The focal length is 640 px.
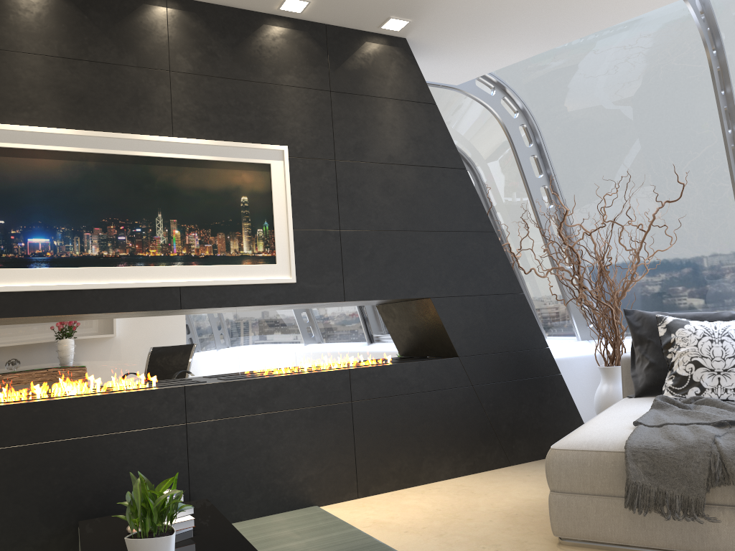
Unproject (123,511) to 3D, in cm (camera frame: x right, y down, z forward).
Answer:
(-120, 116, 314)

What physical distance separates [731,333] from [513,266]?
7.45ft

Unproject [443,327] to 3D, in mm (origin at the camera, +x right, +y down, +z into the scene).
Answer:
(499, 339, 4151)

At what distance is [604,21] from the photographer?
422 cm

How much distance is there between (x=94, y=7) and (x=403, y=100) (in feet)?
6.19

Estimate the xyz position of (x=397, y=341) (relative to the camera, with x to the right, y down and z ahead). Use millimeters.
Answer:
(206, 454, 4402)

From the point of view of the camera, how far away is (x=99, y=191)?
127 inches

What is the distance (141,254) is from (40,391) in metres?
0.84

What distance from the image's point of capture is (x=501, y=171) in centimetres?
574

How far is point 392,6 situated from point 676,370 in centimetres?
270

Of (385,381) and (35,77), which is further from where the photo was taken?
(385,381)

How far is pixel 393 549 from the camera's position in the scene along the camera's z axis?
9.20 feet

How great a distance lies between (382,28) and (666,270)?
3283 millimetres

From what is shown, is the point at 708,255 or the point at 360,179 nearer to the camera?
the point at 360,179

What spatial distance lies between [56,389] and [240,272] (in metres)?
1.10

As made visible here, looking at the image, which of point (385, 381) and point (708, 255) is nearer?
point (385, 381)

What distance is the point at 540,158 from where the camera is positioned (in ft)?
19.5

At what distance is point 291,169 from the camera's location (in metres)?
3.76

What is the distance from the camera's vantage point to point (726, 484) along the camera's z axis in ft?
7.77

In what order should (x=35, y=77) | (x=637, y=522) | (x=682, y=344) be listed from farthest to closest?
(x=682, y=344) > (x=35, y=77) > (x=637, y=522)

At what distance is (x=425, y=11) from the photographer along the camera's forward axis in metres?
3.91

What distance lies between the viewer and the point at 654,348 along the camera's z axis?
3966mm

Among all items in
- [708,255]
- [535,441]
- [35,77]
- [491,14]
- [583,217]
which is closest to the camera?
[35,77]
